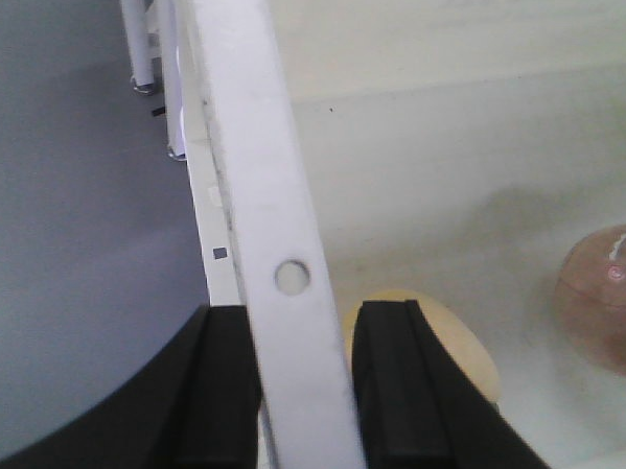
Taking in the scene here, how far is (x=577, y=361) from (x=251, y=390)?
31.9cm

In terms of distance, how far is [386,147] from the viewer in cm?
34.8

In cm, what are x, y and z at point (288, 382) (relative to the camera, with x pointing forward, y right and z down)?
(8.6, -0.4, 2.4)

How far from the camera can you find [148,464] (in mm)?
63

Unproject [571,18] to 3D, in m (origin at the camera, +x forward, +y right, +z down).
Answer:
(0.320, 0.162, -0.136)

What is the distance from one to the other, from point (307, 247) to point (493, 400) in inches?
9.51

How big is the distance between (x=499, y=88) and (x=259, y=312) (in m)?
0.344

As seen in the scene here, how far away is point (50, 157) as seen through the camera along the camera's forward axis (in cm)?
114.5

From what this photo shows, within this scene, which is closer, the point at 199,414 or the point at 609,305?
the point at 199,414

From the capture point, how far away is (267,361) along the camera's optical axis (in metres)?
0.086

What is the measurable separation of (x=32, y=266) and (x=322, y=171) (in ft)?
3.229

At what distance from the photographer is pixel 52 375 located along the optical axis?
107.8 cm

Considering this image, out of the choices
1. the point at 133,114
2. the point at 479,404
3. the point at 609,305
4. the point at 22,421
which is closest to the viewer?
the point at 479,404

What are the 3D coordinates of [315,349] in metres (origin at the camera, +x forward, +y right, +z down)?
(0.087, 0.000, 0.019)

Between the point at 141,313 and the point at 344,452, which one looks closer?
the point at 344,452

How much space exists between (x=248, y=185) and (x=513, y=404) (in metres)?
0.299

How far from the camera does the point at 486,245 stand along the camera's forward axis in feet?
1.146

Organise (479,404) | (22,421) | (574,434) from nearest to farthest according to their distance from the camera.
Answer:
(479,404) → (574,434) → (22,421)

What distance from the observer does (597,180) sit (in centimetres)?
37.8

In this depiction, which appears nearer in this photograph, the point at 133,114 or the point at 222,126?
the point at 222,126

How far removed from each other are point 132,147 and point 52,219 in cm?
23.2

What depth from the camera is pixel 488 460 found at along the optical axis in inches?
2.67

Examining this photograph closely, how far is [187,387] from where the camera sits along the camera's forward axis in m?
0.081
